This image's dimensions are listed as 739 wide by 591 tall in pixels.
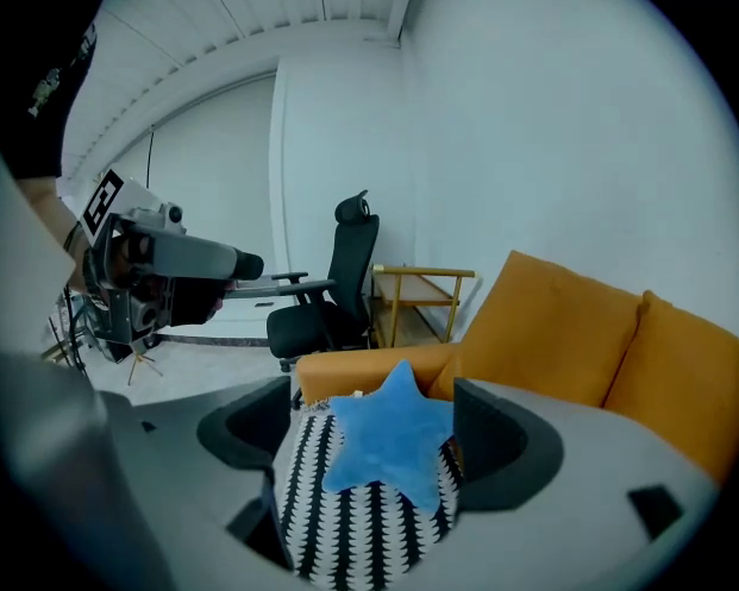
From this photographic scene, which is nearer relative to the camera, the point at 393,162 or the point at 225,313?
the point at 393,162

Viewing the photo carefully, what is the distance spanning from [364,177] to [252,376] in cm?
157.0

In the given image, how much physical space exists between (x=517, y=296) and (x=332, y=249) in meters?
1.103

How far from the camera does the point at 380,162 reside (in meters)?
1.038

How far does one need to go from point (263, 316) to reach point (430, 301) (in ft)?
4.232

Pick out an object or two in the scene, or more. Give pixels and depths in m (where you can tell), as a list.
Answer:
- star pillow [395, 439]: 0.290 m
- patterned pillow [359, 528]

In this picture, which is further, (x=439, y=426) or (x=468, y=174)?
(x=468, y=174)

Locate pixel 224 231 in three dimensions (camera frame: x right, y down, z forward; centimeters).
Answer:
(-124.8, -55.4, 125.0)

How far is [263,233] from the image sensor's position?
4.252ft

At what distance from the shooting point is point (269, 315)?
104.3 centimetres

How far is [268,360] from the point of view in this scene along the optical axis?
1.255 metres

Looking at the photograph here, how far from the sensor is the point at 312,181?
106.2 centimetres

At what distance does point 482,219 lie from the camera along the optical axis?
56.0 cm

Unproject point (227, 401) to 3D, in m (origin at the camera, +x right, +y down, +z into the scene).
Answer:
(-0.051, 0.038, 0.049)

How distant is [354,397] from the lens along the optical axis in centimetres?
42.3

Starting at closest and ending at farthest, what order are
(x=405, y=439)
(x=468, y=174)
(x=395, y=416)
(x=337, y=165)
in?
(x=405, y=439), (x=395, y=416), (x=468, y=174), (x=337, y=165)

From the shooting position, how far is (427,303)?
62.8cm

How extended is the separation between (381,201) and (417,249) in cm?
40.0
